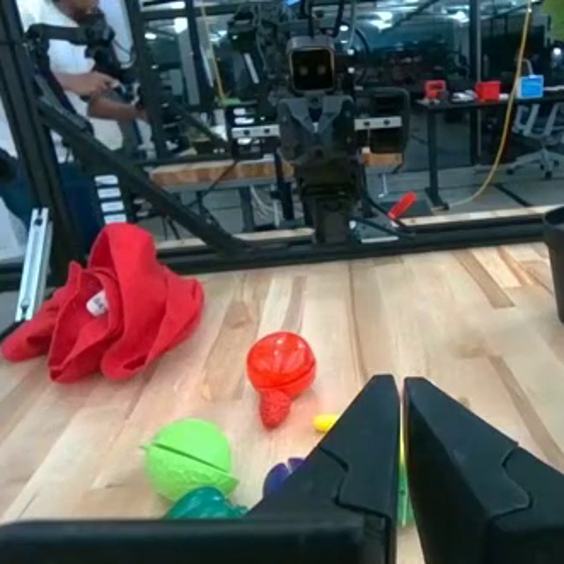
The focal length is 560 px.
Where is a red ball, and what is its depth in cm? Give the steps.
Position in the image: (282, 363)
Opposite edges: (247, 365), (316, 365)
Apparent span = 316 - 247 = 69 px
True span ≈ 5.3 cm
Depth = focal length × true span / apparent span = 560 × 5.3 / 69 = 43.0 cm
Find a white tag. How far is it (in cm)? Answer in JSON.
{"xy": [96, 305], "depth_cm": 49.2}
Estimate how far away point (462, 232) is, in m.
0.766
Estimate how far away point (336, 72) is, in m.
0.555
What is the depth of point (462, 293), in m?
0.606
